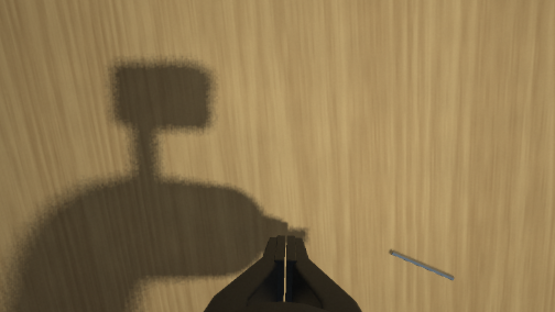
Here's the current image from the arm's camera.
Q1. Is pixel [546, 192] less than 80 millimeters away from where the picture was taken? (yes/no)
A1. no

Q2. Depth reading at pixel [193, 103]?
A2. 186 millimeters

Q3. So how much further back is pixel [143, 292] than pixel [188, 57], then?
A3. 44 millimeters

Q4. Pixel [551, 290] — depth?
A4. 196 millimeters

